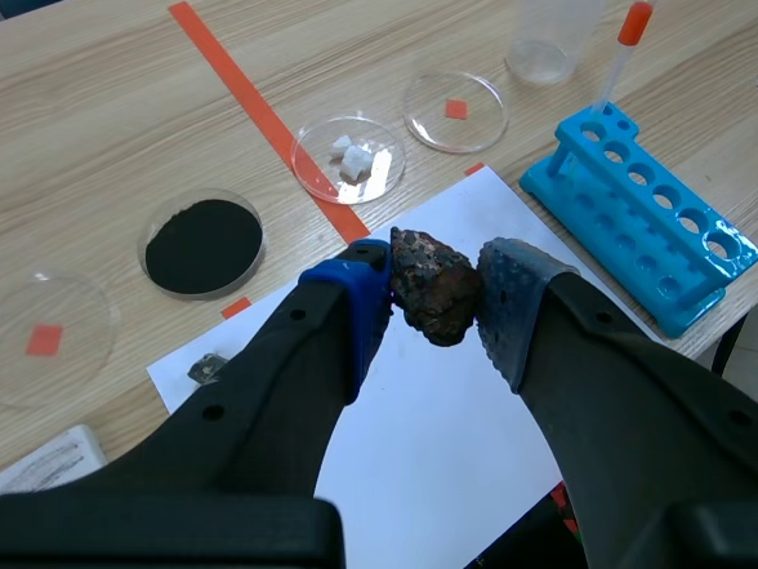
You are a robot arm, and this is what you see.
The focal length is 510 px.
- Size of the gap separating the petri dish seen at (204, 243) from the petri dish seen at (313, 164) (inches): 2
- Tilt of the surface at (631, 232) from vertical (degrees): 83
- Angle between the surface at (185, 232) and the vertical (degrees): 88
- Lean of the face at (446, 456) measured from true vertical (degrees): 90
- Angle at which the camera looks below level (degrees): 64
